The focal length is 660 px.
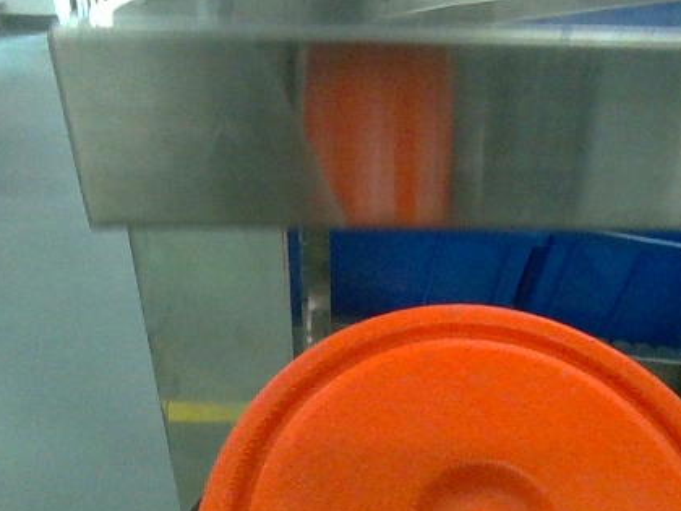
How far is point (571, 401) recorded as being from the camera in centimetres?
6.3

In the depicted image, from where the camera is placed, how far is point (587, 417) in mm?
62

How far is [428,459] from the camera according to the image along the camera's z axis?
6.2cm

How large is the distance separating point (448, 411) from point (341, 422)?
0.035ft

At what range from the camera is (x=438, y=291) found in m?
0.921

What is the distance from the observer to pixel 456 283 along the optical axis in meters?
0.915

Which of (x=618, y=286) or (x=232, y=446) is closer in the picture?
(x=232, y=446)

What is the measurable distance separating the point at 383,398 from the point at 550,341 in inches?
0.70

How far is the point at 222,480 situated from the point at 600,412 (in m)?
0.038

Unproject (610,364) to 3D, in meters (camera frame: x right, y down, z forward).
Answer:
(0.027, 0.011, 0.064)

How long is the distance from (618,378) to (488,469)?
0.053 ft

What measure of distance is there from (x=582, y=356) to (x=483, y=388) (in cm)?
1.1

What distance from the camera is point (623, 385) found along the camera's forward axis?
6.3 cm

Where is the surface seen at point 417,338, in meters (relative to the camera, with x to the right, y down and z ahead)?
(0.008, 0.008, 0.066)

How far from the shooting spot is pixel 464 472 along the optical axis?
0.062 metres

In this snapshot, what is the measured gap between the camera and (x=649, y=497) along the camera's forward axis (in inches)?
2.38

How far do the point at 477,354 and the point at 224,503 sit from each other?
29 millimetres

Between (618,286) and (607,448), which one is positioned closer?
(607,448)

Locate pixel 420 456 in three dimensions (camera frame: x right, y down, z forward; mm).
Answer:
(8, 20, 62)

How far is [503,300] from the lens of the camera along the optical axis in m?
0.927
